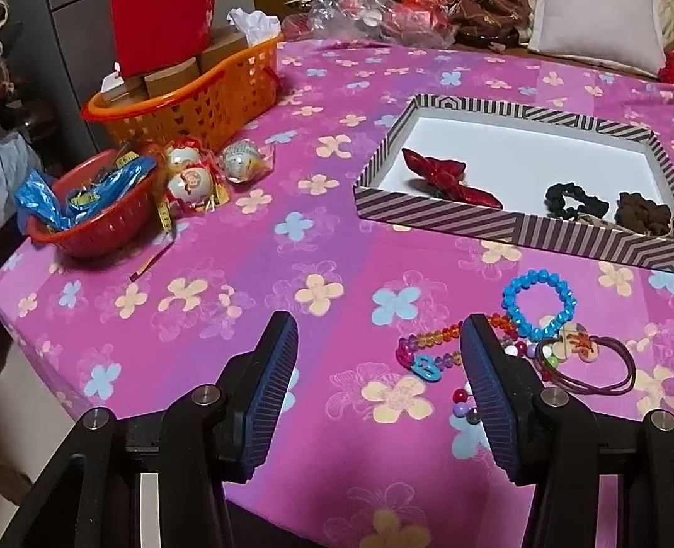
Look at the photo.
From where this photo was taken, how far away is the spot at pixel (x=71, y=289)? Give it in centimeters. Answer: 35.6 centimeters
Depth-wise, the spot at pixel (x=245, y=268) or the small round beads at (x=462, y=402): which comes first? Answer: the small round beads at (x=462, y=402)
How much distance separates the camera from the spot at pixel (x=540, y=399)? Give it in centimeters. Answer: 7.4 centimeters
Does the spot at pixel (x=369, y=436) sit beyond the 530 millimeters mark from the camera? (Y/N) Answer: N
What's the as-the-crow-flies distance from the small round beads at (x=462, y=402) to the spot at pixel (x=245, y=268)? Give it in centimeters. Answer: 21.5 centimeters
